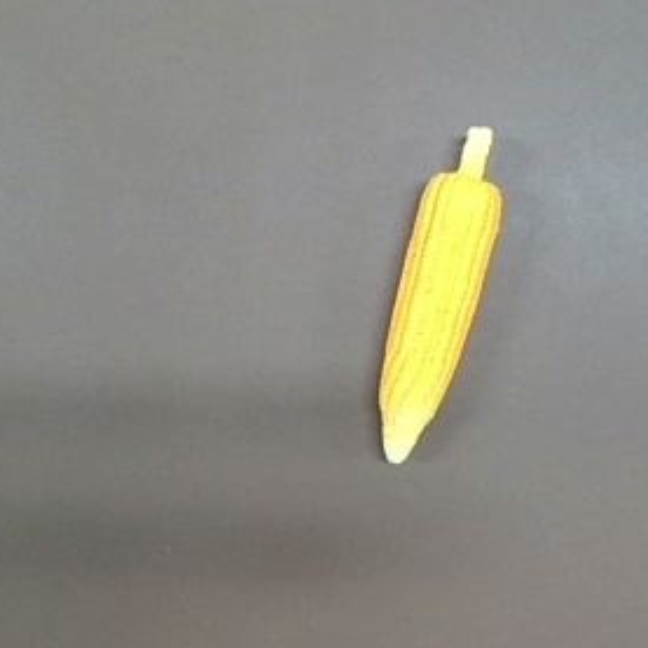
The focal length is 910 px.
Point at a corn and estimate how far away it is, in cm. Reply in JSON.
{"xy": [457, 221], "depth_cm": 53.2}
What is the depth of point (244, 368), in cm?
59.1
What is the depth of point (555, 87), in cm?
55.9
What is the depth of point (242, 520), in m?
0.61
